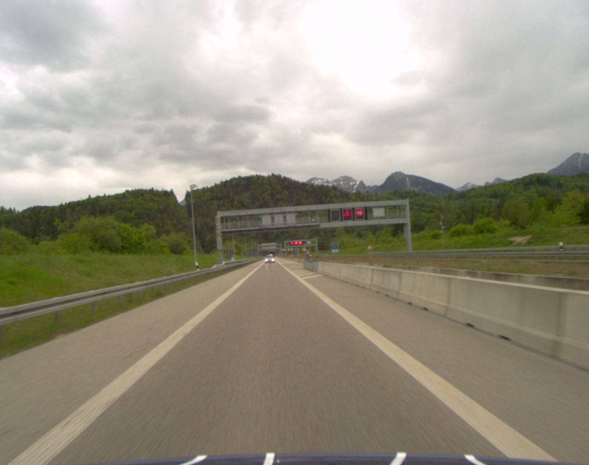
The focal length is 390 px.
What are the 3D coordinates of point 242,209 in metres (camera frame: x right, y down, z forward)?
(-8.48, -3.55, 61.69)

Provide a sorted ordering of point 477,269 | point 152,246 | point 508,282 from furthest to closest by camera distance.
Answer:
point 152,246, point 477,269, point 508,282

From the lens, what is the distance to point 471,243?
5148 centimetres

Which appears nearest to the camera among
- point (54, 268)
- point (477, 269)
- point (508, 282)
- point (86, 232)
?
point (508, 282)

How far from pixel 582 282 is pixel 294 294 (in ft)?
31.9

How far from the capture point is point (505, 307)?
21.5 feet

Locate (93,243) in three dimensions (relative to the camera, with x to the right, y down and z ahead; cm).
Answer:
(-2059, 106, 3822)

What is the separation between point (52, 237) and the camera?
3215 cm

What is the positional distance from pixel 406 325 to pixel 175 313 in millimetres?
6849

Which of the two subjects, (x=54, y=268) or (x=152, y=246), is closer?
(x=54, y=268)

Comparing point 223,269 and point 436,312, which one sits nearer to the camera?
point 436,312

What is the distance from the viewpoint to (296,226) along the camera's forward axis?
62076 millimetres

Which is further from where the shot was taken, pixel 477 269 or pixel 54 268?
pixel 54 268

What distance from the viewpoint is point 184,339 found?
7784 millimetres

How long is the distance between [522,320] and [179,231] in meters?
66.6

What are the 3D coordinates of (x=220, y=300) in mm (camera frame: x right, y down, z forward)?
(-2883, 2606, 14553)

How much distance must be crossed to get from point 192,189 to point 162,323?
40.2 m

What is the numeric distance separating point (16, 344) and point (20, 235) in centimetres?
2194

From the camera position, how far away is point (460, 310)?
812cm

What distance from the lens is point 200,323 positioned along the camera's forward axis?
9625 millimetres

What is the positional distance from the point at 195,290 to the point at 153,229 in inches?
1620

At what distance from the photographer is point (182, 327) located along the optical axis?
9.05 metres

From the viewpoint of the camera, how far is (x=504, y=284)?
420 inches
